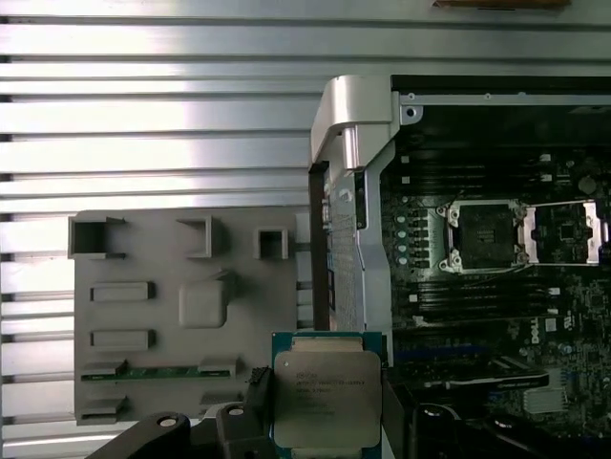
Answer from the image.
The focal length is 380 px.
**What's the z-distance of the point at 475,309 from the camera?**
~38.3cm

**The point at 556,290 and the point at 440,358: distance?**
~13.7cm

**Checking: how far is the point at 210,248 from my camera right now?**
~34.2cm

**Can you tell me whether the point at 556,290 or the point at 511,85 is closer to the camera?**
the point at 511,85

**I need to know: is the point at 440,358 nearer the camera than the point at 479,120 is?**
no

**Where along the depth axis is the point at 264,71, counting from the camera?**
~39.8cm

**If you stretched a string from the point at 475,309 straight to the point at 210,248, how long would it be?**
~27.0cm

